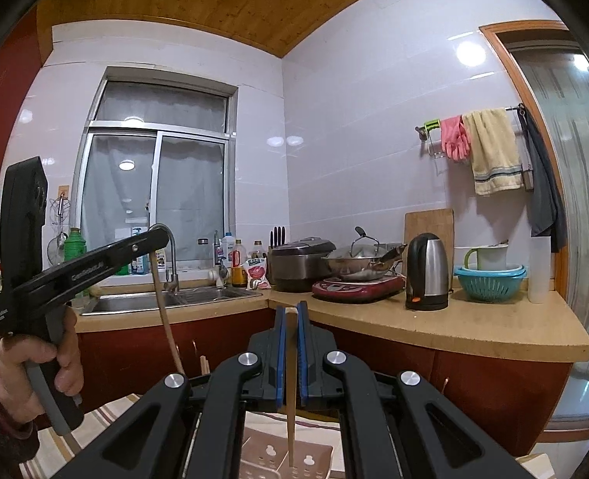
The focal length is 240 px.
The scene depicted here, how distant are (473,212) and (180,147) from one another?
6.014 feet

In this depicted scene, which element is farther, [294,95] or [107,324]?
[294,95]

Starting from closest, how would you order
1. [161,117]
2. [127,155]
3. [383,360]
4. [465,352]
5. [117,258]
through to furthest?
[117,258] < [465,352] < [383,360] < [127,155] < [161,117]

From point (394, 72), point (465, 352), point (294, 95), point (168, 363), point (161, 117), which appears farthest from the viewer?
point (294, 95)

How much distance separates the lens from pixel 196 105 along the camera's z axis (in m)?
1.609

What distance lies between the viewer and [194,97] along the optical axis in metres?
1.592

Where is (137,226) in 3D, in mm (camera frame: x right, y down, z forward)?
(-1009, -97, 1289)

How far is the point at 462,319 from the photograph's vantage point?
0.488 metres

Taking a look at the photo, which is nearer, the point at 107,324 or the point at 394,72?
the point at 107,324

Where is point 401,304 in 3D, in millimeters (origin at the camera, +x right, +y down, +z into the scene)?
(360, 213, 719)

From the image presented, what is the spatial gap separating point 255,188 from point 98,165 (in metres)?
1.170

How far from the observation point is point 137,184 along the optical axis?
4.311 ft

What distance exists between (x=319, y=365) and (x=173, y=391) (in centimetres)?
5.2

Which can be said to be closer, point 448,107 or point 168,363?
point 168,363

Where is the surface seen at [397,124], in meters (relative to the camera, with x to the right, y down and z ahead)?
(0.548, -0.619, 1.084)

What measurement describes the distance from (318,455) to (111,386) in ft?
2.592

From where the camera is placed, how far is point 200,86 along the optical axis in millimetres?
1511

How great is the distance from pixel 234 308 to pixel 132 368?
1.556ft

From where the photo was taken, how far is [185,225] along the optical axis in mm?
1506

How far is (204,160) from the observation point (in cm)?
164.0

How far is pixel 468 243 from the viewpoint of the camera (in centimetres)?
82.4

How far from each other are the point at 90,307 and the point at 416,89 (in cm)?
185.8

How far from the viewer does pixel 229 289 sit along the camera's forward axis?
1.222 m
